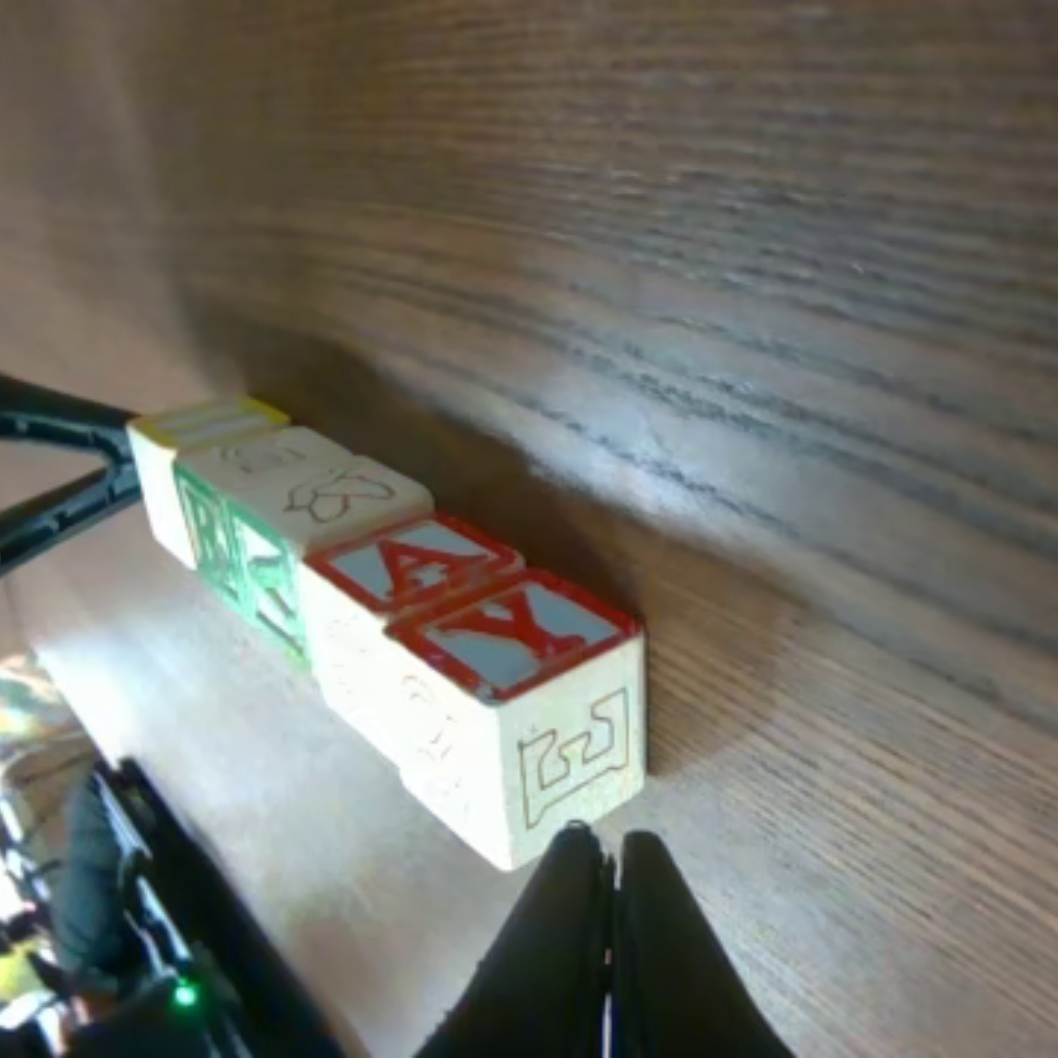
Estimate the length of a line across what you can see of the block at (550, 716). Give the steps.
Real size ≈ 3.7 cm
Edge pixels: (412, 729), (646, 708)
Size in the image = sqrt((646 - 412)^2 + (729 - 708)^2) = 235 px
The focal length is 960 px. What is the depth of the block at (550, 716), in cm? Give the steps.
Depth = focal length * real size / size in the image = 960 * 3.7 / 235 = 15.1 cm
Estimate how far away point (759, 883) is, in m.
0.147
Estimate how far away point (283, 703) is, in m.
0.307
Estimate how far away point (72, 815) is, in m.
1.741
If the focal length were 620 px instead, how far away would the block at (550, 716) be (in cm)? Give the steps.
Depth = focal length * real size / size in the image = 620 * 3.7 / 235 = 9.8 cm
